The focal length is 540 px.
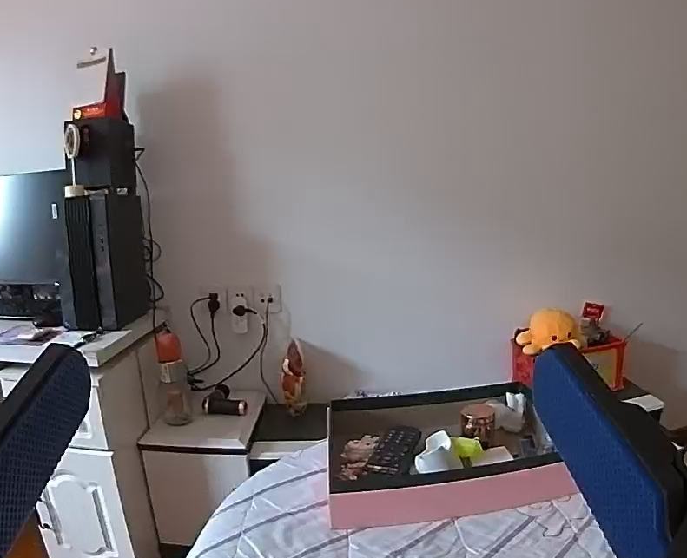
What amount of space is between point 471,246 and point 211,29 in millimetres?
1088

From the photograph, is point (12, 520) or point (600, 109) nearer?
point (12, 520)

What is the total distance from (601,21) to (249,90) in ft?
4.124

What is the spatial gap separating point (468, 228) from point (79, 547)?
1476mm

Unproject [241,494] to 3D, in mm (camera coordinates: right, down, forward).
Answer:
(-112, 254, 582)

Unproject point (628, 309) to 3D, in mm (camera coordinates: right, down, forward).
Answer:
(988, 138, 1680)

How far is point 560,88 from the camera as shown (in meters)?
1.595

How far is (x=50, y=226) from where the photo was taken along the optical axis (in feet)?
4.806

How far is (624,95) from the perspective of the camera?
5.251 feet

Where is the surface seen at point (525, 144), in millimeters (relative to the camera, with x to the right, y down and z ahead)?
(588, -414, 1612)

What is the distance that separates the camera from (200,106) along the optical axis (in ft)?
5.190

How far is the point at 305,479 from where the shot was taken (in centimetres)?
61.5

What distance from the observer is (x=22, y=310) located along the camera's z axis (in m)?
1.454

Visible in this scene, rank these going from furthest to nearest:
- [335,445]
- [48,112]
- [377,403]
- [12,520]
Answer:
[48,112]
[377,403]
[335,445]
[12,520]

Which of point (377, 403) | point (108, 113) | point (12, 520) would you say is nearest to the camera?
point (12, 520)

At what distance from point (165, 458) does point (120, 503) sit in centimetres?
18.5

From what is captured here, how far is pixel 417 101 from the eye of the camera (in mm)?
1592

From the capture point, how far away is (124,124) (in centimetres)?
140.3

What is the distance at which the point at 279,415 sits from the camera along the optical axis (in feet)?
5.213

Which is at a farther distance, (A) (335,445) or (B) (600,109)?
(B) (600,109)

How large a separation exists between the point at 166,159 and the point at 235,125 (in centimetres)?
24.9

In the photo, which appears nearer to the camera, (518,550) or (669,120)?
(518,550)

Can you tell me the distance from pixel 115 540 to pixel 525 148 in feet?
5.440
